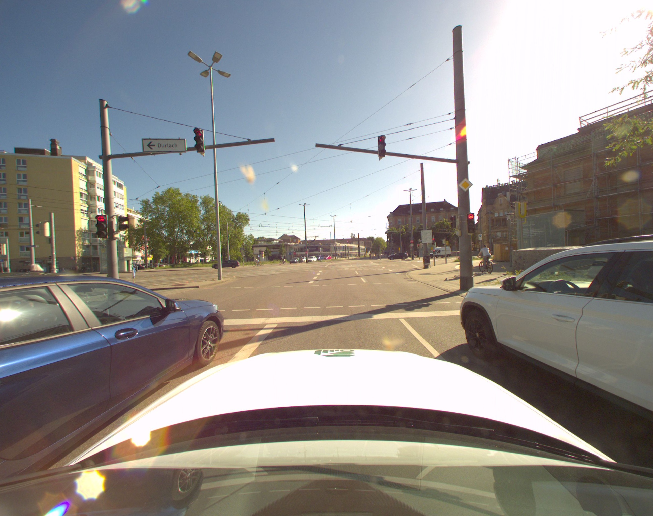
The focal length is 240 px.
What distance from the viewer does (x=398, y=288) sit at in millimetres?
11569

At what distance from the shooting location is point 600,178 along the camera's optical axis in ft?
77.3

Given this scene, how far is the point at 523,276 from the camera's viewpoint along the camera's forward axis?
2.90 metres

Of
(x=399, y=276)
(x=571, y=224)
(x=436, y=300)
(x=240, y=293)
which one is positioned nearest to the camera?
(x=436, y=300)

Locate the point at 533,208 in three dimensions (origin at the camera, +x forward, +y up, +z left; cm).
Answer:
(2776, 542, -2299)

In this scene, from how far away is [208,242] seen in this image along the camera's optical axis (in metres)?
69.7

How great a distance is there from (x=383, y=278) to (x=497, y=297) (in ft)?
44.1

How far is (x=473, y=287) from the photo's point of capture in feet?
12.6

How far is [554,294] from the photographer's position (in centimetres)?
244

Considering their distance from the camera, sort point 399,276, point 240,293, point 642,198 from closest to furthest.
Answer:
1. point 240,293
2. point 399,276
3. point 642,198

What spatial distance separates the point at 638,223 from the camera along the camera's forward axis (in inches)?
832

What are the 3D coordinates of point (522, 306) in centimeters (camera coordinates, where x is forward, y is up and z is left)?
(277, -56, -217)

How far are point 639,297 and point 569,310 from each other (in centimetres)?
48

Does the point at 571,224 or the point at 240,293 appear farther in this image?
the point at 571,224

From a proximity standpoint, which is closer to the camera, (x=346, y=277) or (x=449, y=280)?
(x=449, y=280)

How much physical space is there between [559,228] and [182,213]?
210 feet

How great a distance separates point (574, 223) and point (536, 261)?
23786 millimetres

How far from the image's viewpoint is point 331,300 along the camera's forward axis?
841 centimetres

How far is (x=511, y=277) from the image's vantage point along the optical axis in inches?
118

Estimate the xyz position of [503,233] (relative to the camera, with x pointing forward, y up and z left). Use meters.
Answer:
(79.79, 7.48, -56.29)

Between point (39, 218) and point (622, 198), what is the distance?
86.0 metres

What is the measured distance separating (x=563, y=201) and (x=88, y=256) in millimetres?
80658

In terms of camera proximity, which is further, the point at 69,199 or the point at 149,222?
the point at 149,222
